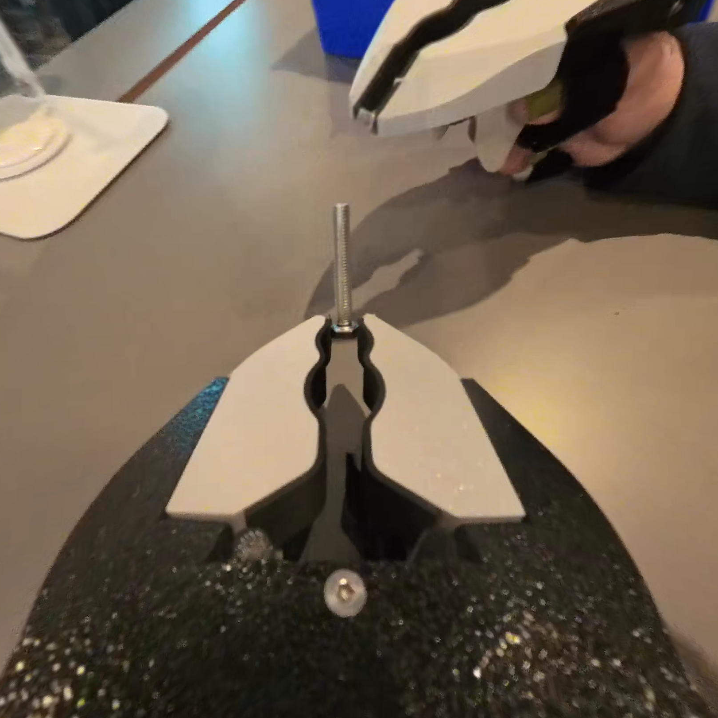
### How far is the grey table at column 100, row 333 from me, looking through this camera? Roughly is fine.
approximately 21 cm

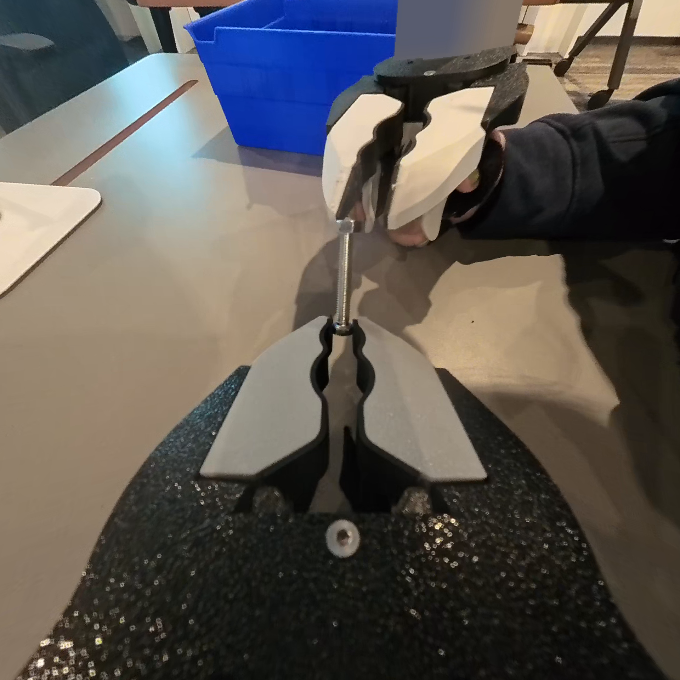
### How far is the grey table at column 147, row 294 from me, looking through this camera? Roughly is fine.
approximately 22 cm

